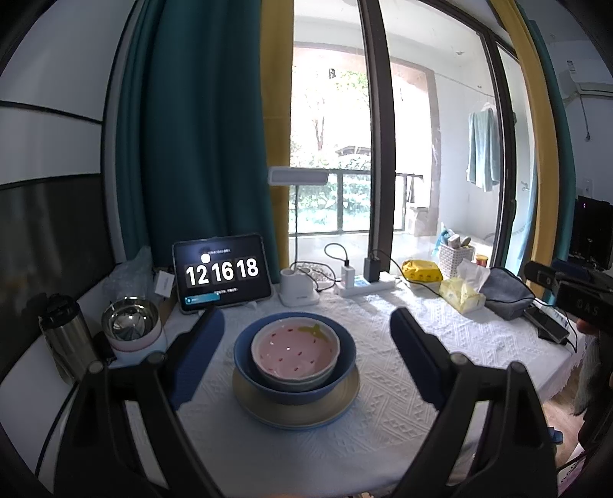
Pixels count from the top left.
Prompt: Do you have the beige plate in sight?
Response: Yes

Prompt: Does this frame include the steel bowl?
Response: Yes

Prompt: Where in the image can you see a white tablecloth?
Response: 382,377

